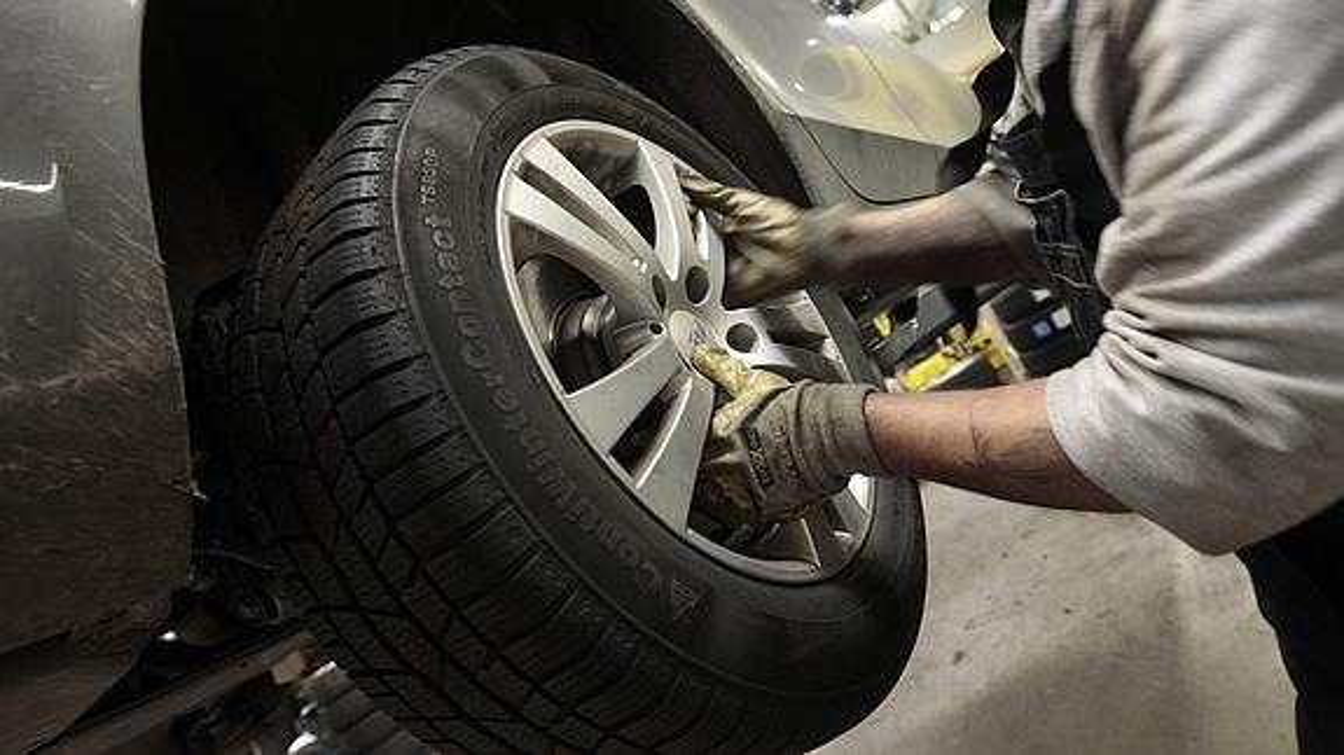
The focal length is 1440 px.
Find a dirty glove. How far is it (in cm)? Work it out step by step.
Location: (779, 442)
Endpoints: (707, 447), (870, 440)
Size in the image = sqrt((870 - 707)**2 + (447 - 440)**2) = 163 px
True size ~ 13.0 cm
Depth = focal length * true size / size in the image = 1440 * 13.0 / 163 = 114.8 cm
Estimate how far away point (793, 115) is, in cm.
142.1
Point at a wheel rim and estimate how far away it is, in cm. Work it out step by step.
Location: (646, 328)
Endpoints: (529, 136), (805, 580)
Size in the image = sqrt((805 - 529)**2 + (580 - 136)**2) = 523 px
True size ~ 42.5 cm
Depth = focal length * true size / size in the image = 1440 * 42.5 / 523 = 117.0 cm
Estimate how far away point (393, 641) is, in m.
0.97
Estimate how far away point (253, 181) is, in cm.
131.8
